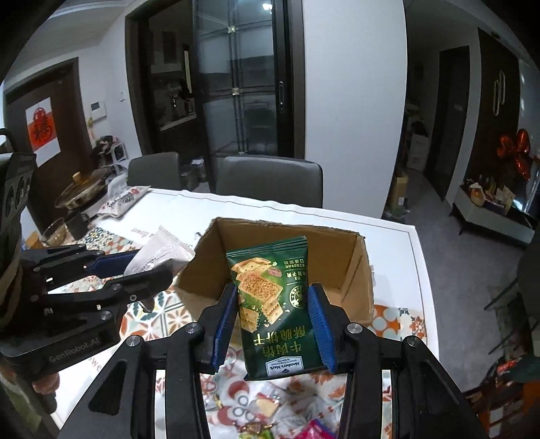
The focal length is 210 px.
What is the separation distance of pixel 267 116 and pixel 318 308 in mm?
1461

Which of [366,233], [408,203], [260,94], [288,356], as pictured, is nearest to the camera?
[288,356]

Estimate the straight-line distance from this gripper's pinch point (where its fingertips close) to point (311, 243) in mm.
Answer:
202

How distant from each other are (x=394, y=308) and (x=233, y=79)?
156.6 centimetres

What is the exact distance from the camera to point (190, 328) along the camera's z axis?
0.08 metres

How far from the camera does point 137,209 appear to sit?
0.68 m

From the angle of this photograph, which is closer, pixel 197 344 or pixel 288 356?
pixel 197 344

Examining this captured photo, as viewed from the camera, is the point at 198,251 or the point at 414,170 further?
the point at 414,170

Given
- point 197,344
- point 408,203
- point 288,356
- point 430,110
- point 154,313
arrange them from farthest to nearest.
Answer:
point 430,110 → point 408,203 → point 154,313 → point 288,356 → point 197,344

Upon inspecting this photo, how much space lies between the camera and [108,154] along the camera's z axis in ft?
4.90

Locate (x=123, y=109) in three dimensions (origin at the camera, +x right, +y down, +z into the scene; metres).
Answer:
(-1.464, -1.195, 1.363)

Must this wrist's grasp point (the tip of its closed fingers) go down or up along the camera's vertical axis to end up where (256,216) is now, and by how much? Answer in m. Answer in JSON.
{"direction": "up", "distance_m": 0.081}

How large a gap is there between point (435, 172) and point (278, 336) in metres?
3.31

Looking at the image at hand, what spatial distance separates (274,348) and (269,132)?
1.48 metres

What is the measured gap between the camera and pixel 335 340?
7.2cm

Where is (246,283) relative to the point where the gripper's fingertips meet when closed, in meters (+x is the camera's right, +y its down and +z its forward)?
(-0.017, -0.007, -0.011)

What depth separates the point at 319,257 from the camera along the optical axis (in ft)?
1.10

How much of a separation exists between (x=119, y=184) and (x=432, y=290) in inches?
75.44

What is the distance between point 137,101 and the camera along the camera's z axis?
133.2cm

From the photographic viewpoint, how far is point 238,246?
0.36 metres

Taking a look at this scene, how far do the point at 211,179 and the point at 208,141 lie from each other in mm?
353

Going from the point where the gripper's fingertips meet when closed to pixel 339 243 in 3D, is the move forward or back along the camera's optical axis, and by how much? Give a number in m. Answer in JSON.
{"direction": "forward", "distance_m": 0.179}

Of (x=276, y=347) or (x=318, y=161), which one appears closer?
(x=276, y=347)

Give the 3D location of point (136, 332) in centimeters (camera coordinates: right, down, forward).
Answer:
(-27.4, 20.1, 31.6)

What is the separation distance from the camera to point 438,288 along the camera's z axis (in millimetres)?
1112

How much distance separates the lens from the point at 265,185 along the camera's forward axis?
0.68 m

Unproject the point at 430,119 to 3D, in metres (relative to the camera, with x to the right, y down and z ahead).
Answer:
(2.449, -1.766, 2.186)
